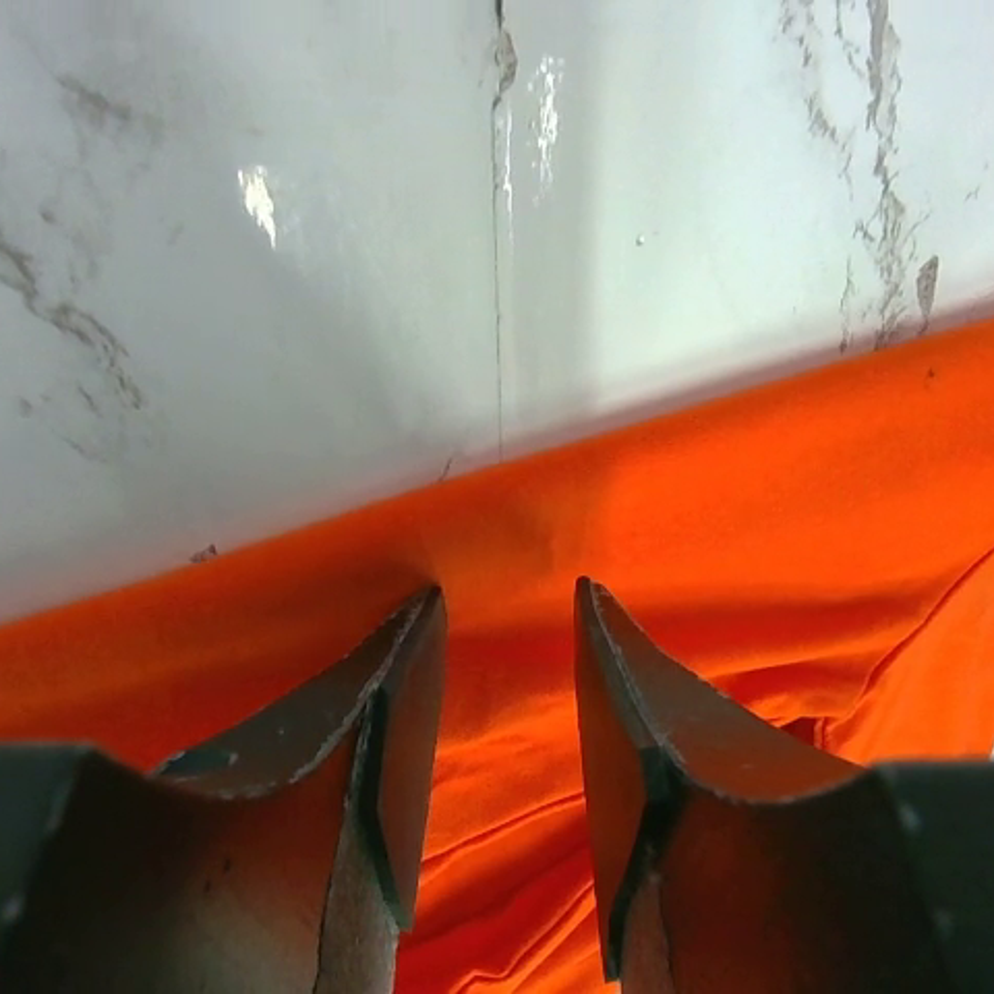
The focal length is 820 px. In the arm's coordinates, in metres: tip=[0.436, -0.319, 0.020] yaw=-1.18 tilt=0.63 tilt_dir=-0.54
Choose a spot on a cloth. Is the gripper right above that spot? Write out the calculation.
Cloth: pixel (901, 543)
Where the gripper would land: (489, 589)
Error right in the picture ≈ 0.115 m
Error up in the picture ≈ -0.023 m, ignoring height (the point only appears above the landing spot because of the viewpoint)
Picture right, in the arm's axes = (cos(yaw), sin(yaw)) = (cos(-1.18), sin(-1.18)) = (0.381, -0.925)
Picture up, in the arm's axes = (-sin(yaw), cos(yaw)) = (0.925, 0.381)
Move = error right × picture right + error up × picture up = 0.115 × (0.381, -0.925) + (-0.023) × (0.925, 0.381) = (0.023, -0.115) m
Target = tip + move = (0.436, -0.319) + (0.023, -0.115) = (0.459, -0.434) m
Distance to move = √(0.023² + (-0.115)²) = 0.117 m
Lined up (within 0.02 m)? 0.117 ≥ 0.02, so no
